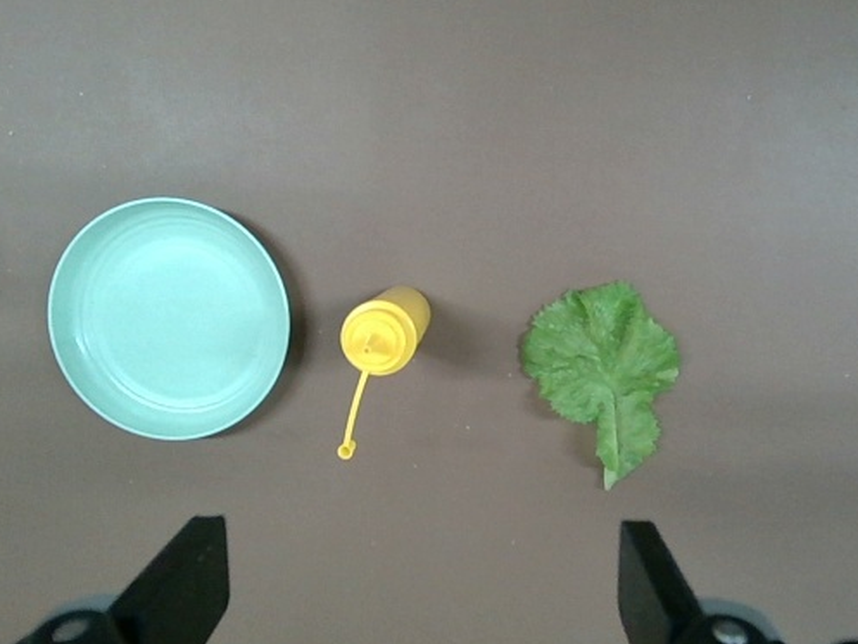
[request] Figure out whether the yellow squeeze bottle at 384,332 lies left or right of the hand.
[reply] left
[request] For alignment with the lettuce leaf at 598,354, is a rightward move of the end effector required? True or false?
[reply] True
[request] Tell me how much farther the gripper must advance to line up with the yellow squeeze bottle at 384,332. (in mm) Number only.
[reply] 245
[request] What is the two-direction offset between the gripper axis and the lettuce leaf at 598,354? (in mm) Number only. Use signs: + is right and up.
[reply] (117, -36)
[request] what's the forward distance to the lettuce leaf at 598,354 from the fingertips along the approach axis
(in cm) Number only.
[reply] 38.4
